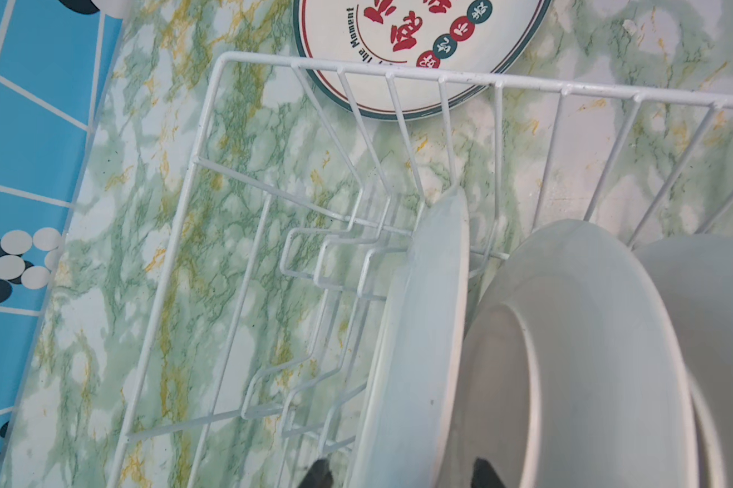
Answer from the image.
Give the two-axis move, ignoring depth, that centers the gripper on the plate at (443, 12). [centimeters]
right by 3.7, up by 12.0
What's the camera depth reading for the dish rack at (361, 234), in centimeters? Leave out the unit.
29.3
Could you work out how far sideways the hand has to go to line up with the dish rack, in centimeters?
left by 2.5
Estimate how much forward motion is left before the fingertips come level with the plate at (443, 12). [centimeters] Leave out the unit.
26.8
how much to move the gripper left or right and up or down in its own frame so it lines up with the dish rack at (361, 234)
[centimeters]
left by 2.5, down by 2.4
